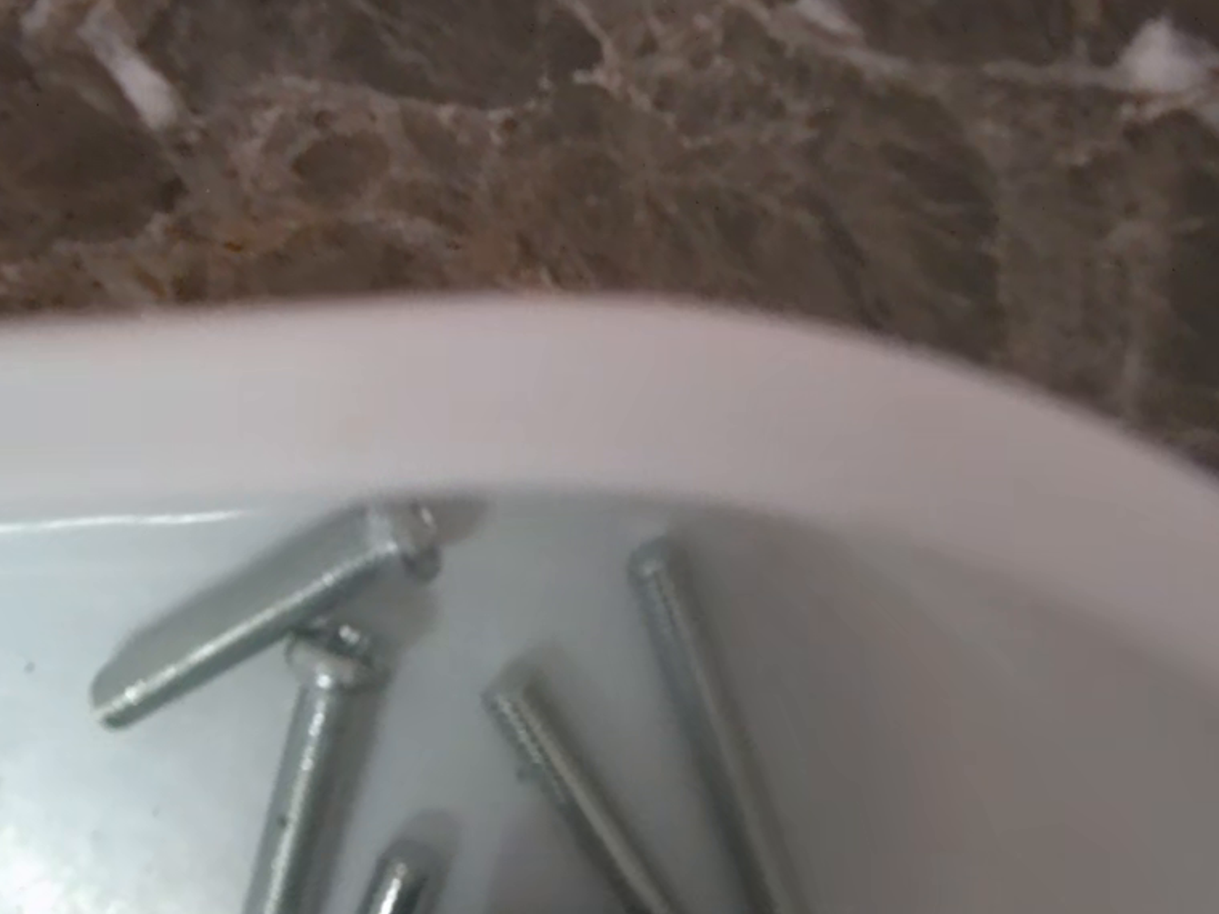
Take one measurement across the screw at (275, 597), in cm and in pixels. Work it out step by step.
True size: about 3.4 cm
Endpoints: (92, 687), (433, 521)
Size in the image = sqrt((433 - 92)^2 + (687 - 521)^2) = 379 px
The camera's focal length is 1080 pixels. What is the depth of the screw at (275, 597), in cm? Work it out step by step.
Depth = focal length * true size / size in the image = 1080 * 3.4 / 379 = 9.7 cm
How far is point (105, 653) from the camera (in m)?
0.099
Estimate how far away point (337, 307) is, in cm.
10.1
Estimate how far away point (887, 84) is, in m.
0.099
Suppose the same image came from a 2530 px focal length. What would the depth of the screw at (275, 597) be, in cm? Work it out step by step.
Depth = focal length * true size / size in the image = 2530 * 3.4 / 379 = 22.7 cm
